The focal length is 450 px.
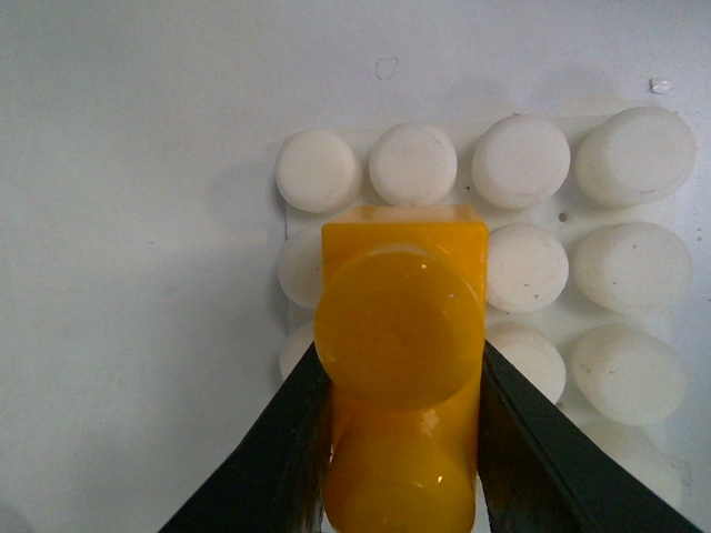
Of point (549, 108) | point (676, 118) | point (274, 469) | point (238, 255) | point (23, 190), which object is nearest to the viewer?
point (274, 469)

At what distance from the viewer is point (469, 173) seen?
147mm

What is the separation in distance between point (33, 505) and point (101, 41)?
0.694 ft

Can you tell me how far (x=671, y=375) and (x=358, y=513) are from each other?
0.332 ft

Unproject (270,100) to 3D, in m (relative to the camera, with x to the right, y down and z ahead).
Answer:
(-0.031, -0.064, 0.164)

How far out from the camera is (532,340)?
0.133 meters

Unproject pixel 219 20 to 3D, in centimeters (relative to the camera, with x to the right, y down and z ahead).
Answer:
(-5.1, -9.5, 16.6)

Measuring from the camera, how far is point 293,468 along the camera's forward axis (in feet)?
0.207

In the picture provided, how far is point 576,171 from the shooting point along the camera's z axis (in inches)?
5.35

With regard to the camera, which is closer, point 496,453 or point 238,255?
point 496,453

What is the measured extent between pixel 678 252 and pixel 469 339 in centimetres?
9.0

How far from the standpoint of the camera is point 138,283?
0.184m

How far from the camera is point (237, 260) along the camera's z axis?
0.173 metres

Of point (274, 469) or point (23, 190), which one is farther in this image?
point (23, 190)

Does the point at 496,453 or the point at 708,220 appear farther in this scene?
the point at 708,220

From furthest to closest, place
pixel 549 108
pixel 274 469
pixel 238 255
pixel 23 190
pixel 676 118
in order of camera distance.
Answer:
pixel 23 190 → pixel 238 255 → pixel 549 108 → pixel 676 118 → pixel 274 469

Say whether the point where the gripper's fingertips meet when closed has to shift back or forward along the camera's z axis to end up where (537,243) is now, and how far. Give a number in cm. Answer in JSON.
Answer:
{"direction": "forward", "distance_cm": 2.7}

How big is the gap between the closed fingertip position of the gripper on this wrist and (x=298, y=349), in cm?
5.6

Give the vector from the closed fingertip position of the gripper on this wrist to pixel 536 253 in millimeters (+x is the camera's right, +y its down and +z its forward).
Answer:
(42, -24, 27)

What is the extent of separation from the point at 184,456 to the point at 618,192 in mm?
189

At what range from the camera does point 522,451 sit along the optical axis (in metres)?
0.071

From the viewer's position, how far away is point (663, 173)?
12.0 centimetres

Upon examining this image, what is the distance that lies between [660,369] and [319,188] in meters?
0.113

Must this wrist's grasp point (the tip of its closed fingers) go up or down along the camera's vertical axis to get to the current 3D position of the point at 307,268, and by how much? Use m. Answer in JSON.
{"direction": "up", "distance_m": 0.020}

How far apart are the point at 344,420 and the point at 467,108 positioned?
0.115 meters

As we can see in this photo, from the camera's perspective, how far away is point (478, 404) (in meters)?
0.085

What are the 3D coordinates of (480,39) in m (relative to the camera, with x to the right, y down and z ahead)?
(0.042, -0.078, 0.148)
